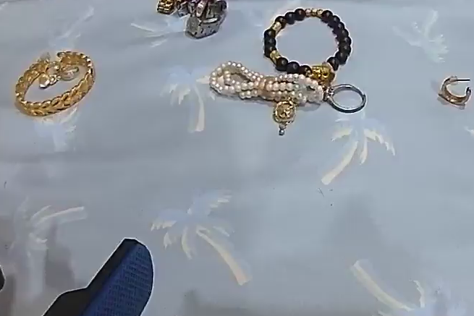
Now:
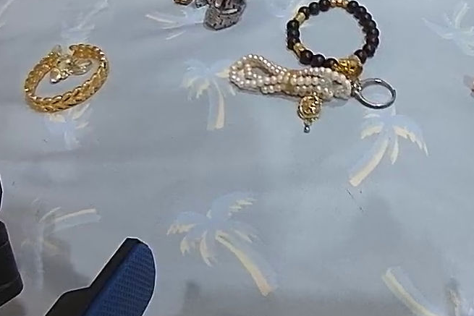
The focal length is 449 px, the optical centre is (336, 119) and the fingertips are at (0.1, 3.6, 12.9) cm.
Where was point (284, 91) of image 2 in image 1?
[260, 96]
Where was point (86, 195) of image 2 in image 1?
[74, 194]
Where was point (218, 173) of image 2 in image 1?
[198, 173]
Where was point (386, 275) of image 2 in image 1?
[354, 266]
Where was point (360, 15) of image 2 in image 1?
[333, 24]
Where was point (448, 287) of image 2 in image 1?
[413, 278]
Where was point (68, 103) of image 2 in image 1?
[57, 108]
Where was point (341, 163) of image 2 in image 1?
[313, 164]
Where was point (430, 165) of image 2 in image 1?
[397, 165]
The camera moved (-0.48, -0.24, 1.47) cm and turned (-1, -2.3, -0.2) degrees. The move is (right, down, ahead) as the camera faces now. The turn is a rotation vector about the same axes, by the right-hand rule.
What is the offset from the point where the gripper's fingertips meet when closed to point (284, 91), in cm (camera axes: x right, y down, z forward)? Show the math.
In image 1: (260, 96)
Lens distortion: small
Corrected for the turn = (260, 96) rotated by (1, 2.3, 0.2) degrees = (278, 88)
Parallax in x = 278 - 284 = -6 px, too small to triangulate
Depth ~ 24.1 cm
Right of the camera = (x - centre x) * depth / focal length = (284 - 336) * 24.1 / 449 = -2.8 cm
Down from the camera = (y - centre y) * depth / focal length = (91 - 119) * 24.1 / 449 = -1.5 cm
Offset = (right, down, depth) - fingertips = (-2.8, -1.5, 24.1) - (0.1, 3.6, 12.9) = (-2.9, -5.1, 11.2) cm
Between the fingers? no
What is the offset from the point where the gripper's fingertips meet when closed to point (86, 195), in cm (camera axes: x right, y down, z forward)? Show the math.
In image 1: (74, 194)
Lens distortion: too large to triangulate
Depth ~ 19.6 cm
Right of the camera ~ -12.4 cm
Down from the camera ~ 3.8 cm
Offset = (right, down, depth) - fingertips = (-12.4, 3.8, 19.6) - (0.1, 3.6, 12.9) = (-12.5, 0.2, 6.7) cm
Between the fingers? no
